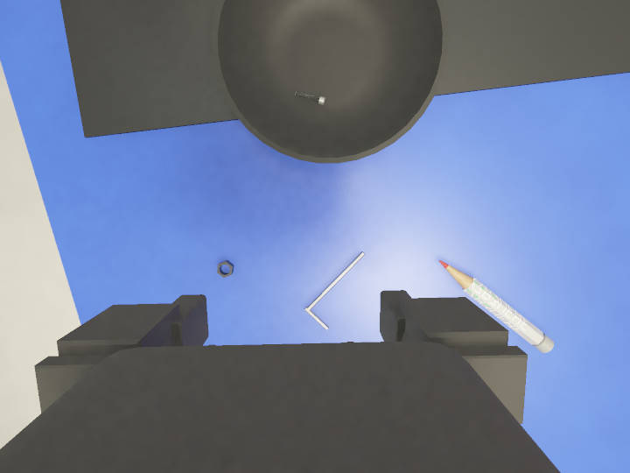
the nut at (221, 271) camera distance	24.9 cm
the hex key at (329, 288) ↔ the bolt at (311, 97) distance	12.0 cm
farther target (the bowl at (333, 61), pixel (383, 320))	The bowl at (333, 61)
viewer distance to the pencil at (501, 310)	23.8 cm
distance the pencil at (501, 310) to the nut at (221, 271)	18.2 cm
the hex key at (329, 288) depth value	24.7 cm
